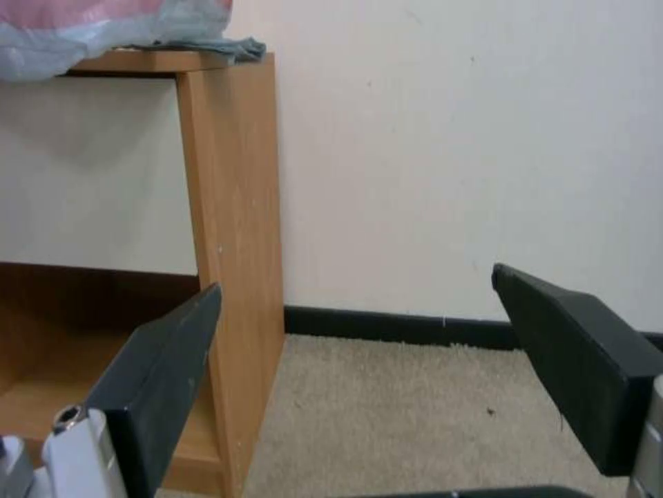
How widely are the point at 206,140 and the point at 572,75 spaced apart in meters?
0.62

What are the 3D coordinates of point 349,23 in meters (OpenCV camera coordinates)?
(0.030, -0.297, 0.583)

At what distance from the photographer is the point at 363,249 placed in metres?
0.72

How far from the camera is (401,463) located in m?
0.56

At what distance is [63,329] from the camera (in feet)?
2.06

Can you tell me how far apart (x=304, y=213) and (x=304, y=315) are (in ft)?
0.61

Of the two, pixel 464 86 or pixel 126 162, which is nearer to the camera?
pixel 126 162

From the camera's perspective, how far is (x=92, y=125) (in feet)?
1.06

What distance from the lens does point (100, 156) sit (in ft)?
1.09

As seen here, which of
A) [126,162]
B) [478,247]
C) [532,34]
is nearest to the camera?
[126,162]

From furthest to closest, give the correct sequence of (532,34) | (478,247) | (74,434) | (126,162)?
(478,247), (532,34), (126,162), (74,434)

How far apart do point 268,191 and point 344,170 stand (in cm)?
15.9

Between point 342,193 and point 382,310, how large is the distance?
22.6 cm

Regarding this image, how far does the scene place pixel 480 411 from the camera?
0.64 metres

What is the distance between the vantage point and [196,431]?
0.50 meters

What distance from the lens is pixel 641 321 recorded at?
2.407 feet

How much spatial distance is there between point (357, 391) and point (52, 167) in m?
0.55

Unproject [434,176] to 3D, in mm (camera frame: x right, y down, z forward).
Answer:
(199, -111, 659)

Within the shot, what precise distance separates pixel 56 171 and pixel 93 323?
0.41 m

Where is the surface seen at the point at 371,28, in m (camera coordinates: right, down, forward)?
(0.069, -0.291, 0.583)

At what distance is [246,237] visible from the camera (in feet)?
1.58

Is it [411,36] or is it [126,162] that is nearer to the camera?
[126,162]
